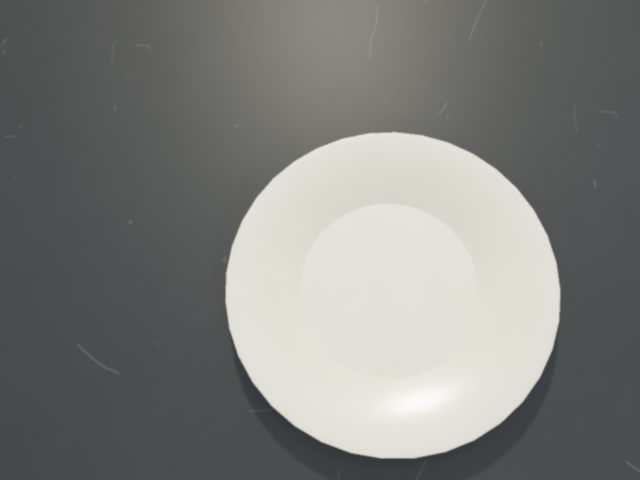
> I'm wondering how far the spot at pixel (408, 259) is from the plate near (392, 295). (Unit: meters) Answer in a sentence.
From the plate near (392, 295) to the spot at pixel (408, 259) it is 0.019 m.
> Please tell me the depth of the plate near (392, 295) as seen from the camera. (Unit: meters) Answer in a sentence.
The plate near (392, 295) lies at roughly 0.270 m from the camera.
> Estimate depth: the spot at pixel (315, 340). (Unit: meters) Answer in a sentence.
Relative to the camera, the spot at pixel (315, 340) sits at a depth of 0.266 m.
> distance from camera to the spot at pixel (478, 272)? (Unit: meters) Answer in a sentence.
Looking through the camera, the spot at pixel (478, 272) is about 0.270 m away.
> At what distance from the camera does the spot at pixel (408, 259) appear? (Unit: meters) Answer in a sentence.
The spot at pixel (408, 259) appears at a camera distance of 0.275 m.
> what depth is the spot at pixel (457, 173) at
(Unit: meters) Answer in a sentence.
The spot at pixel (457, 173) appears at a camera distance of 0.276 m.
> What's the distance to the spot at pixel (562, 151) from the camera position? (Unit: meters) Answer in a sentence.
The spot at pixel (562, 151) is at a depth of 0.290 m.
